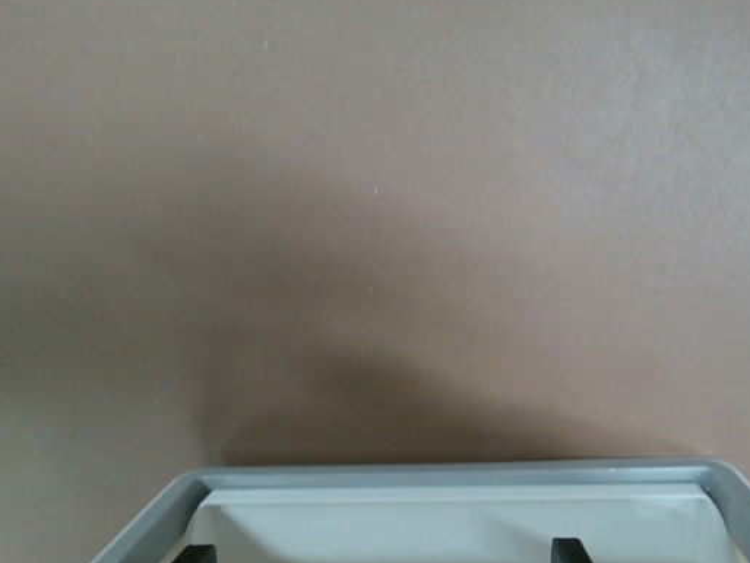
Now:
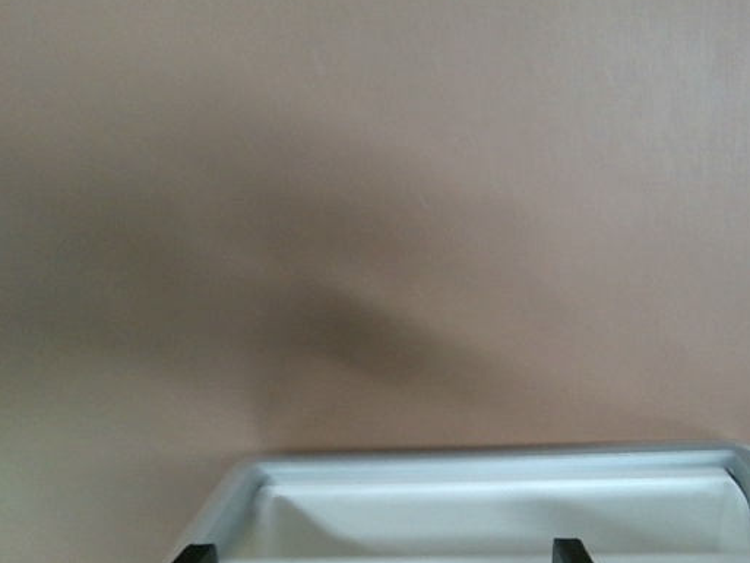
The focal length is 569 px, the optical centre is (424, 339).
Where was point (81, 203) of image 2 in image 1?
[16, 186]
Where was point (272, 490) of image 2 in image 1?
[212, 504]
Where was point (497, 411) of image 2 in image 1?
[458, 420]
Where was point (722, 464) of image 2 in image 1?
[697, 480]
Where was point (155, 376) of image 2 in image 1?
[91, 377]
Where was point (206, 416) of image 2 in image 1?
[146, 422]
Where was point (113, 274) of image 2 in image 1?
[49, 264]
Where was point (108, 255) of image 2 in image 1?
[45, 243]
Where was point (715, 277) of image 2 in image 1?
[687, 277]
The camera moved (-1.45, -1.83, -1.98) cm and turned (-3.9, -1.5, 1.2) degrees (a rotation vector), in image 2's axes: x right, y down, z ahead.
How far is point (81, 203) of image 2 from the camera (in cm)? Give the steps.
In image 1: (16, 186)
Lens distortion: small
Without the rotation = (16, 186) rotated by (3.9, 1.5, -1.2) degrees = (27, 155)
Disparity in x = 27 - 81 = -54 px
Pixels from centre = 27 - 424 = -397 px
Depth = (focal length × move right - pixels from centre × move ahead) / disparity = (569 × (-1.45) - (-397) × (-1.98)) / (-54) = (-825.05 - 786.06) / (-54) = -1611.11 / (-54) = 29.8 cm
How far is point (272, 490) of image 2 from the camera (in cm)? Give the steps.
In image 1: (212, 504)
Lens distortion: small
Without the rotation = (212, 504) rotated by (3.9, 1.5, -1.2) degrees = (235, 466)
Disparity in x = 235 - 272 = -37 px
Pixels from centre = 235 - 424 = -189 px
Depth = (focal length × move right - pixels from centre × move ahead) / disparity = (569 × (-1.45) - (-189) × (-1.98)) / (-37) = (-825.05 - 374.22) / (-37) = -1199.27 / (-37) = 32.4 cm
